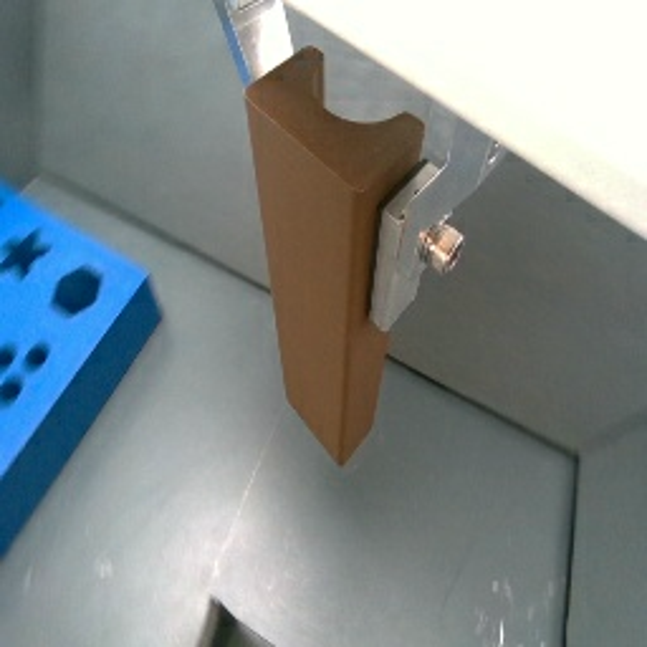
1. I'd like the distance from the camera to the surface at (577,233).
316mm or so.
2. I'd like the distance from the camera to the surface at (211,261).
433mm or so.
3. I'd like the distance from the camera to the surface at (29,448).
293mm or so.
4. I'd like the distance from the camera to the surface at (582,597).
284mm or so.
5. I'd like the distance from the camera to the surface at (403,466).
339mm or so.
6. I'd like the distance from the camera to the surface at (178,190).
426mm or so.
